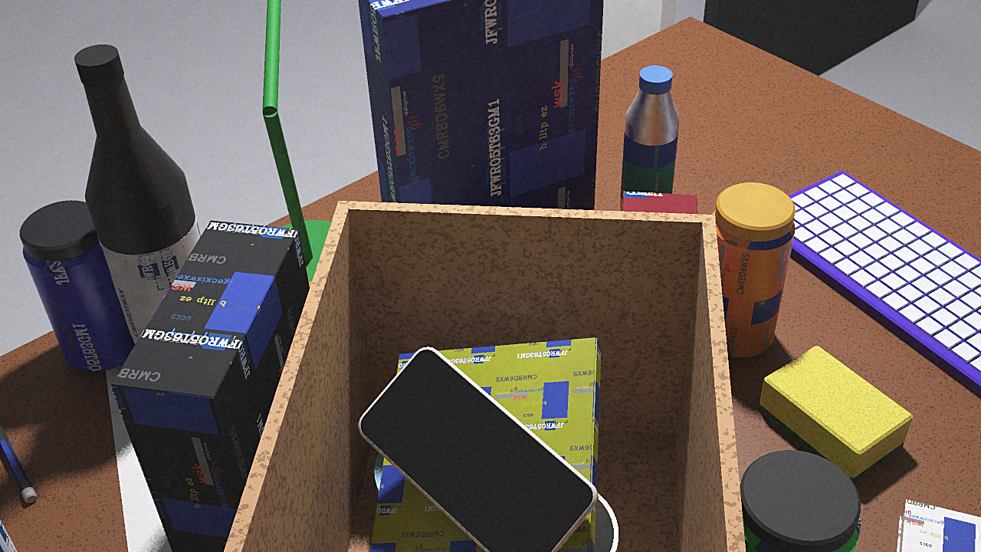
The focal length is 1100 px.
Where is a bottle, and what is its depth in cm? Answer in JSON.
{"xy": [651, 136], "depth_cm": 102.5}
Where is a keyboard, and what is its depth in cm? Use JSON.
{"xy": [894, 271], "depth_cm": 100.6}
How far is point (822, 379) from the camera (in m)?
0.875
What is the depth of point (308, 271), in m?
1.022
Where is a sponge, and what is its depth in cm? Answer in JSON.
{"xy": [834, 412], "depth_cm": 84.9}
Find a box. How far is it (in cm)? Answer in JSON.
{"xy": [211, 376], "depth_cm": 65.6}
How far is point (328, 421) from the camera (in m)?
0.728
